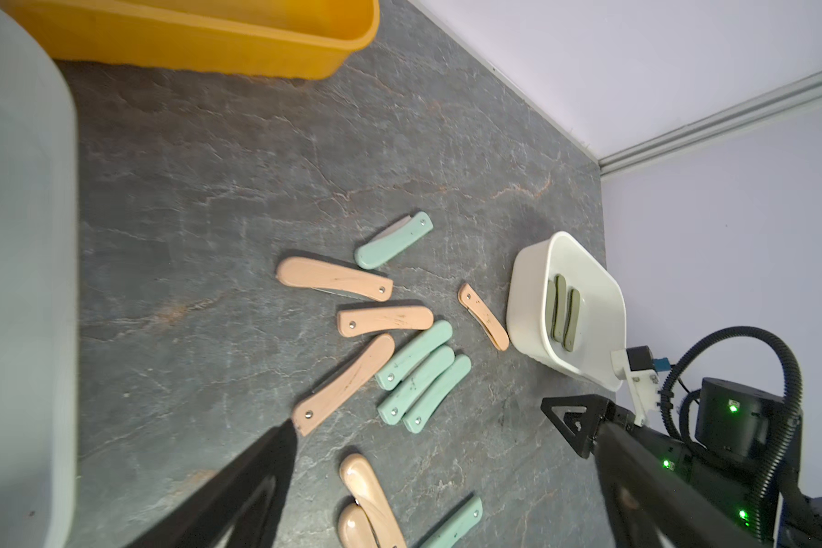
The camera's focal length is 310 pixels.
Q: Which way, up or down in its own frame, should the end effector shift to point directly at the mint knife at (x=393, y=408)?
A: Down
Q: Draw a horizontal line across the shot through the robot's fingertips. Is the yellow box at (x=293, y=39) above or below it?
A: Above
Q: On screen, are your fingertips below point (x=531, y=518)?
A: No
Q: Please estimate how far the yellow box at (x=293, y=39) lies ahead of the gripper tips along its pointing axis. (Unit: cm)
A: ~18.8 centimetres
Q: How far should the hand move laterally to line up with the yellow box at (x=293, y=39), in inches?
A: Left: 3.8 inches
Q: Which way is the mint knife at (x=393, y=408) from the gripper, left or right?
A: Left
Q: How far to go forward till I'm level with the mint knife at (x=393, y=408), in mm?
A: ~135 millimetres
